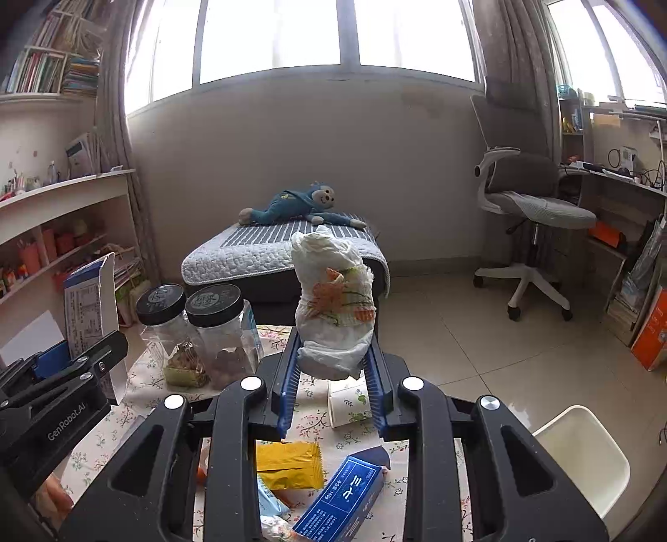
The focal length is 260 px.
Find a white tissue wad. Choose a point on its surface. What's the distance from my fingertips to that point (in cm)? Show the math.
Where the fingertips would meet: pixel (335, 343), depth ≈ 12.9 cm
White tissue wad: pixel (337, 339), depth ≈ 10.2 cm
Forward = object depth − fingertip depth = 10.2 − 12.9 = -2.7 cm
Right of the fingertips ≈ 0.0 cm
Down from the fingertips ≈ -0.9 cm
Straight-line distance = √(forward² + right² + down²) = √((-2.7)² + 0.0² + (-0.9)²) = 2.8 cm
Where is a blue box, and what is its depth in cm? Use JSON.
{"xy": [355, 482], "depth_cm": 19.4}
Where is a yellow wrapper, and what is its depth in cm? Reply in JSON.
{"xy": [290, 465], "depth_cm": 22.4}
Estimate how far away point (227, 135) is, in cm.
102.3
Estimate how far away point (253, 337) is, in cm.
39.1
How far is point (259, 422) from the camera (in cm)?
6.6
